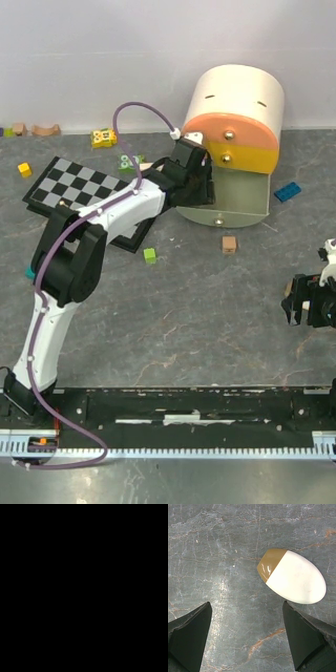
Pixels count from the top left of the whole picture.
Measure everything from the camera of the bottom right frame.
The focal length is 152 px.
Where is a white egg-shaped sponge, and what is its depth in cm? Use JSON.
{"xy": [293, 575], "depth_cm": 20.3}
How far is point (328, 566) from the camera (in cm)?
21.8
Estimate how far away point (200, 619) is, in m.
0.114
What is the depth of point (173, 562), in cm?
26.7
